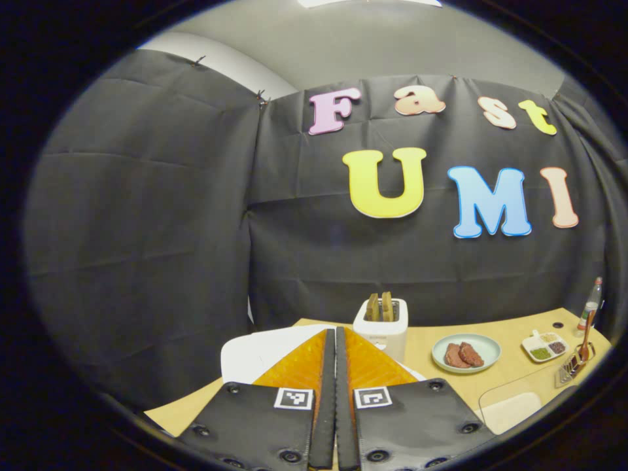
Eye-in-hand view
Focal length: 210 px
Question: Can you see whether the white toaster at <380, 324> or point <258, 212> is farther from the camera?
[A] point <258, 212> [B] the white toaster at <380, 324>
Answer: [A] point <258, 212>

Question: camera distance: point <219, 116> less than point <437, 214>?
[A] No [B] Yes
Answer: [A] No

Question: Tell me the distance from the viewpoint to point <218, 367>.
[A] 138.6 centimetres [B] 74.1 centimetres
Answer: [B] 74.1 centimetres

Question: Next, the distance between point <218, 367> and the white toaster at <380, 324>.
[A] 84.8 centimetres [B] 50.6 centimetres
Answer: [A] 84.8 centimetres

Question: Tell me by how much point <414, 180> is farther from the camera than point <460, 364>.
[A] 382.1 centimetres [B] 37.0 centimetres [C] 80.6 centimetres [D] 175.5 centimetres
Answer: [B] 37.0 centimetres

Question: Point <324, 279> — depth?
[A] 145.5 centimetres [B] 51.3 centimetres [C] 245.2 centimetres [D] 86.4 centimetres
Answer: [D] 86.4 centimetres

